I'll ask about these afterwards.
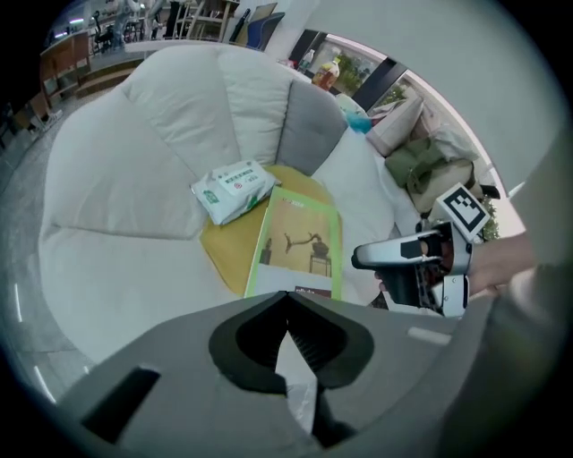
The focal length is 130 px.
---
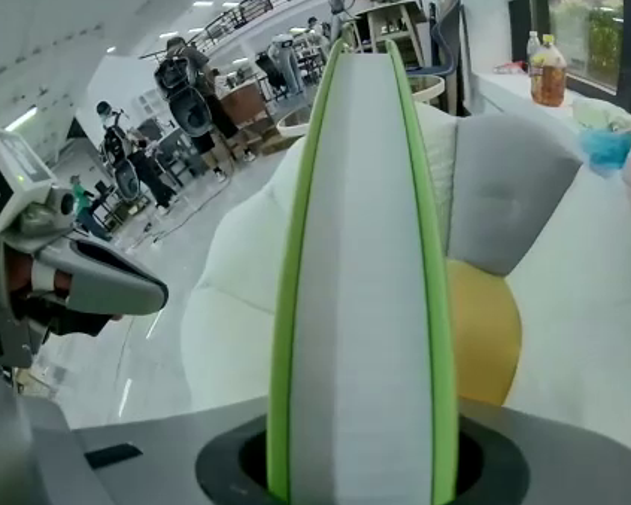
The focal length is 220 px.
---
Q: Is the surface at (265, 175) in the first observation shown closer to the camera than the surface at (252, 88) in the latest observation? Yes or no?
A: Yes.
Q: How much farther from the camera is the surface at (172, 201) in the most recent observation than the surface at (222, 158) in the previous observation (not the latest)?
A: 258.5 centimetres.
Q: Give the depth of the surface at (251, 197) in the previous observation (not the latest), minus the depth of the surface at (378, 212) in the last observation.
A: 22.5 centimetres.
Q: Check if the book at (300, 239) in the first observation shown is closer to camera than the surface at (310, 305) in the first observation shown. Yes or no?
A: No.
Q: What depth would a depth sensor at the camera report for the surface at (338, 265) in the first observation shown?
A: Around 24.5 centimetres.
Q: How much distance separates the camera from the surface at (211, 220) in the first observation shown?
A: Around 25.8 centimetres.
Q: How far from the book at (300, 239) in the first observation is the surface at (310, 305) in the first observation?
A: Around 16.5 centimetres.
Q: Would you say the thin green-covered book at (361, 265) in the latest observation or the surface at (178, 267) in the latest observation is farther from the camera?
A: The surface at (178, 267) in the latest observation.
